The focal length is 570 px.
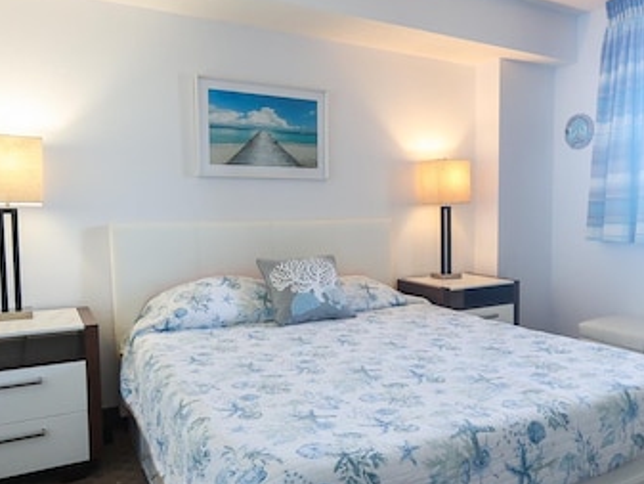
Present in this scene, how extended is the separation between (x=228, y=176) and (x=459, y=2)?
176 centimetres

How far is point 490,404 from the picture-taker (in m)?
1.59

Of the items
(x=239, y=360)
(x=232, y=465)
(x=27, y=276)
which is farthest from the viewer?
(x=27, y=276)

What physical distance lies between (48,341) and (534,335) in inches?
81.2

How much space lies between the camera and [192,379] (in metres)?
1.99

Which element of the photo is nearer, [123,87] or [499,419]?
[499,419]

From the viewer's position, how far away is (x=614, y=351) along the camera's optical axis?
2080mm

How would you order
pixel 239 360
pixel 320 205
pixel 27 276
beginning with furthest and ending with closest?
1. pixel 320 205
2. pixel 27 276
3. pixel 239 360

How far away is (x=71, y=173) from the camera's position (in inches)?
122

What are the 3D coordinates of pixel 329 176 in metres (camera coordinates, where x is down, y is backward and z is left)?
(-0.41, -3.68, -0.07)

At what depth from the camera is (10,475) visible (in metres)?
2.49

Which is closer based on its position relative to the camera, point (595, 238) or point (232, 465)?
point (232, 465)

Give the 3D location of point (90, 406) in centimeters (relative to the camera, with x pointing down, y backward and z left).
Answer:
(71, -261, 97)

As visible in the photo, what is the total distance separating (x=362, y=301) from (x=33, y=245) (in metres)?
1.64

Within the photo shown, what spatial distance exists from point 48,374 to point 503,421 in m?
1.92

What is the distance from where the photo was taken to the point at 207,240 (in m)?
3.29

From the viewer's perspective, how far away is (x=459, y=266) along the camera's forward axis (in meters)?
4.18

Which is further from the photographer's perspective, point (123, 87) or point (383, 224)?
point (383, 224)

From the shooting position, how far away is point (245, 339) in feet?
8.34

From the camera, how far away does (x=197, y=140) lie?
3.30 metres

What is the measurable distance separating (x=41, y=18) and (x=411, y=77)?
2155 mm

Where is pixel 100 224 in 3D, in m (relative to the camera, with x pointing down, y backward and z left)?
(-0.08, -3.16, 1.11)

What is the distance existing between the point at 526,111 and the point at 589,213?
2.89ft
